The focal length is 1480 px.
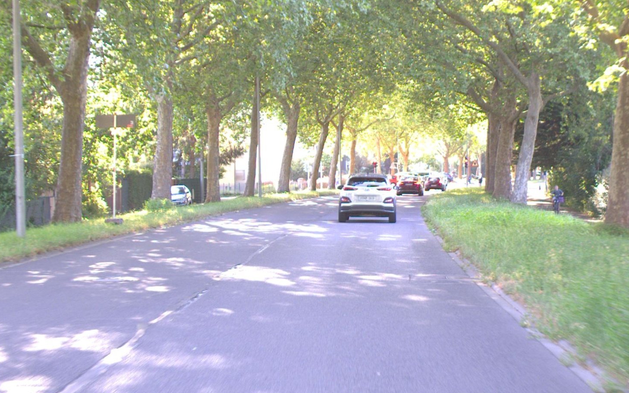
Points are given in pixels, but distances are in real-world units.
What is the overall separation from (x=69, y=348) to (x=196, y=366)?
68.8 inches

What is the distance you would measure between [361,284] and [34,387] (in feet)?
32.0

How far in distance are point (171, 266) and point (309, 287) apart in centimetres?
448

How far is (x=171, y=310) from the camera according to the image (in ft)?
52.6

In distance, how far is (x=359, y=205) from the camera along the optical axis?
1795 inches

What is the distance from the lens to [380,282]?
20303 millimetres

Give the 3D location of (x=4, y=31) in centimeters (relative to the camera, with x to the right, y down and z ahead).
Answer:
(-813, -430, 3889)

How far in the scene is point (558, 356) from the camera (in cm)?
1222

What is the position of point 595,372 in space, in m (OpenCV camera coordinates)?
(2.16, 1.35, 11.33)

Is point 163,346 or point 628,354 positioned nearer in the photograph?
point 628,354

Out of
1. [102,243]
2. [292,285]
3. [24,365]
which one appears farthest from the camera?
[102,243]

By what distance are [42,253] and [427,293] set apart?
30.8 ft

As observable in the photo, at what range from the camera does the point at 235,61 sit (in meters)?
61.3

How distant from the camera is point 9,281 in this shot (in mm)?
19574

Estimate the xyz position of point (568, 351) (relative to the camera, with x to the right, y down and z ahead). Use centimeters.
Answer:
(218, 132, 1268)

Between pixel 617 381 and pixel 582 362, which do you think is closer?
pixel 617 381

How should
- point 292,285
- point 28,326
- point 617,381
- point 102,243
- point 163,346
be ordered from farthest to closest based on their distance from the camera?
point 102,243
point 292,285
point 28,326
point 163,346
point 617,381

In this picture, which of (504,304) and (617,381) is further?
(504,304)

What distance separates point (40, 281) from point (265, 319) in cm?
557

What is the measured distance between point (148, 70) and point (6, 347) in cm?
3812

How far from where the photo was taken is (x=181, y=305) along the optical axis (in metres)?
16.5

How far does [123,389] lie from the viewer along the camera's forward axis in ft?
33.4

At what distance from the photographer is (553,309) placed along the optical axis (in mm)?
15318
